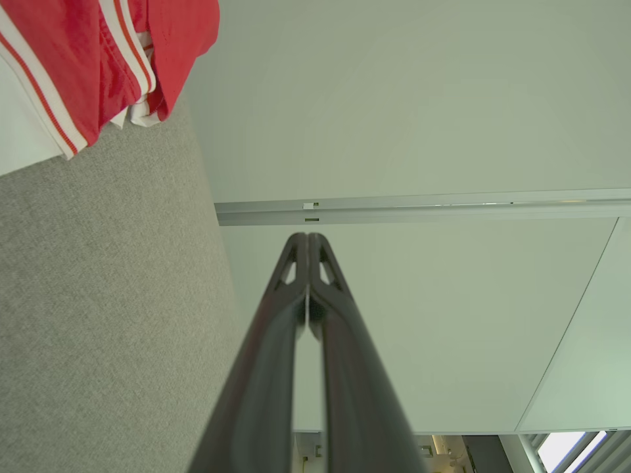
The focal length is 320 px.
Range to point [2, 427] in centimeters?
It's roughly 13.3 centimetres from the lens.
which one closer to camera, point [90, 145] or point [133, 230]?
Point [90, 145], I think.
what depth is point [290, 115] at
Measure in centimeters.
Roughly 65.3 centimetres from the viewpoint.
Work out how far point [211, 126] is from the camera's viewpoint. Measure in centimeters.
Maybe 66.5 centimetres.
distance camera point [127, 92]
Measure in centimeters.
Around 17.5 centimetres.
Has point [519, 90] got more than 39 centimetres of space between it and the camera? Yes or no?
yes
